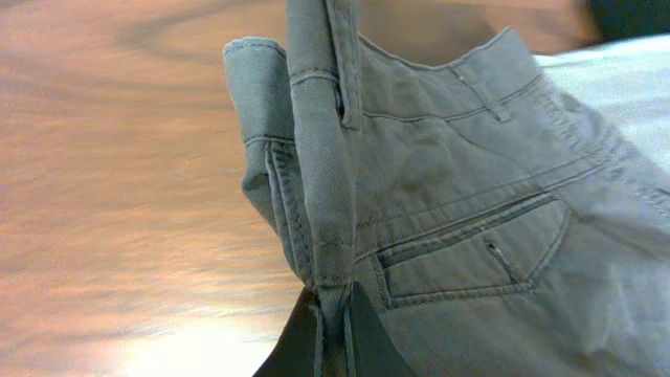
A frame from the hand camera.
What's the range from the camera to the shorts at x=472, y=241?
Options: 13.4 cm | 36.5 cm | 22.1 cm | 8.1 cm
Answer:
22.1 cm
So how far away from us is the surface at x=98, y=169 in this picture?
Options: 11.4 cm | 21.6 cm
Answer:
21.6 cm
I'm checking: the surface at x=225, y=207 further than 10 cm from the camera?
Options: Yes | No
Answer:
Yes
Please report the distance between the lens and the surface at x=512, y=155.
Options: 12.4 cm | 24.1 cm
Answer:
24.1 cm
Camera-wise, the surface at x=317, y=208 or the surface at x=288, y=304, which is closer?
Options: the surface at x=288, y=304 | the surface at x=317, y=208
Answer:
the surface at x=317, y=208
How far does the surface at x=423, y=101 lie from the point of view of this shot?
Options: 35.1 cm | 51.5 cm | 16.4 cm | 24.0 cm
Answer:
24.0 cm
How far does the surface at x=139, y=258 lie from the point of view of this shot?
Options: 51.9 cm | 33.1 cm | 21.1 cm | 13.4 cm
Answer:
21.1 cm
